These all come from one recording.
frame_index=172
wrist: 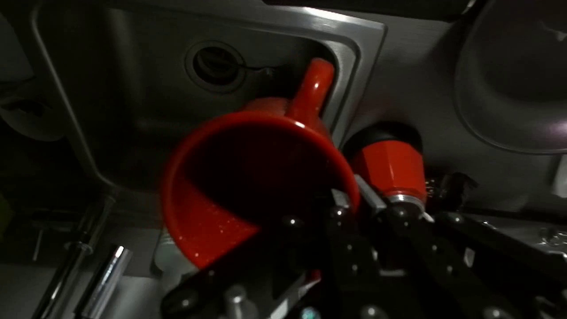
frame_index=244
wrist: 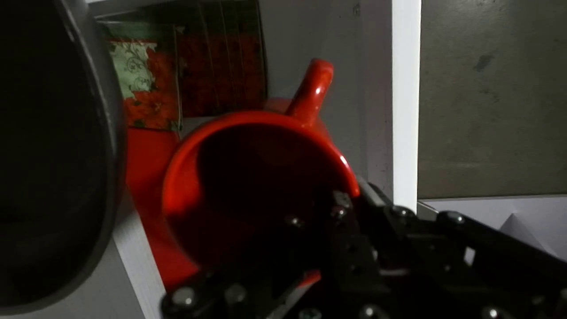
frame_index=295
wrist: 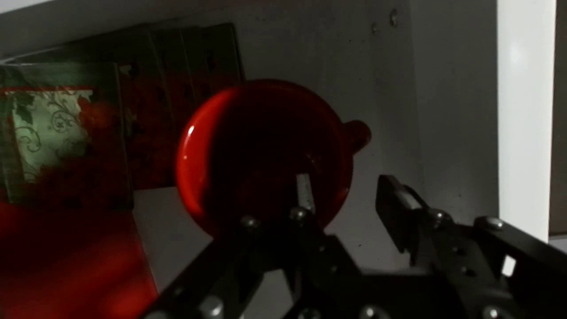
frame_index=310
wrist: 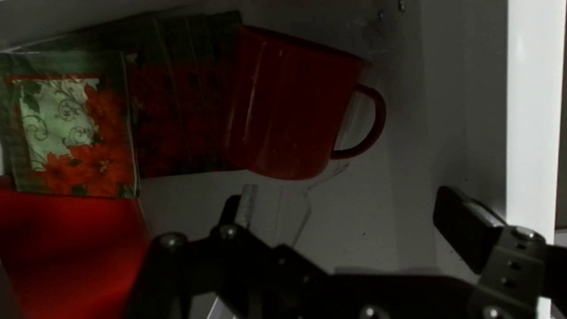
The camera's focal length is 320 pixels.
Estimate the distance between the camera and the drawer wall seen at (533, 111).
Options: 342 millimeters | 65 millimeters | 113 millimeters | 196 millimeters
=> 113 millimeters
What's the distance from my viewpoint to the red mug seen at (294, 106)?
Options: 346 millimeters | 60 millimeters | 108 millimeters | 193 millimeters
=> 193 millimeters
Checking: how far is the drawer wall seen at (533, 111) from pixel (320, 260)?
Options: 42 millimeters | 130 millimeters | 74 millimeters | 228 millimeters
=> 228 millimeters
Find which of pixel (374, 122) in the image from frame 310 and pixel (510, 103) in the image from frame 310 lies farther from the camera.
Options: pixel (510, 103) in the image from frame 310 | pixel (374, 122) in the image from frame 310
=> pixel (374, 122) in the image from frame 310
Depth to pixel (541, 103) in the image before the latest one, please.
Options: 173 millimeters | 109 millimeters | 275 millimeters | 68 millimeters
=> 109 millimeters
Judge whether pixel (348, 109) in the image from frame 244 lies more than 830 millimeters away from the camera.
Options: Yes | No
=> No
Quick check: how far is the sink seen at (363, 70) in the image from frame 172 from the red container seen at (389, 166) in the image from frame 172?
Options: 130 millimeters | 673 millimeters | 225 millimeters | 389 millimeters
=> 130 millimeters
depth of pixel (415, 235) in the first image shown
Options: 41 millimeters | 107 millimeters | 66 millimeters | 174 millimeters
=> 107 millimeters
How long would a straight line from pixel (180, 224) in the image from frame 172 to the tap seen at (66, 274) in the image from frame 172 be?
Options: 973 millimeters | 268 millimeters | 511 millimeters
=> 511 millimeters
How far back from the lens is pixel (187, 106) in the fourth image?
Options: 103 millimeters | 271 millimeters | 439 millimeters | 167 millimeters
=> 271 millimeters
